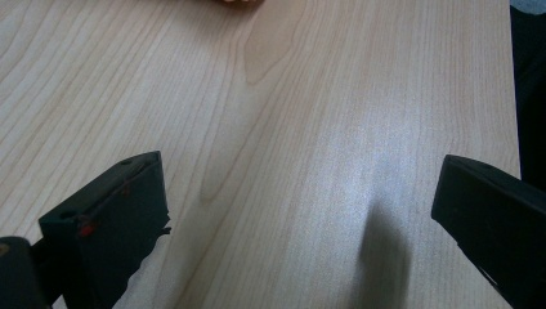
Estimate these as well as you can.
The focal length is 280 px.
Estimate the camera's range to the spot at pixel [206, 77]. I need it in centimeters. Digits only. 13.3
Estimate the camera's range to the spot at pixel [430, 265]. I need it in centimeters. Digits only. 10.4
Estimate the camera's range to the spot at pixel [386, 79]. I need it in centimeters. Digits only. 13.8
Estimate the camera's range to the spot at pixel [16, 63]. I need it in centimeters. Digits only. 13.1
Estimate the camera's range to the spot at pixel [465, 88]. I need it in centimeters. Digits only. 13.8
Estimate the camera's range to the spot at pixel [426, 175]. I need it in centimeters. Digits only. 11.9
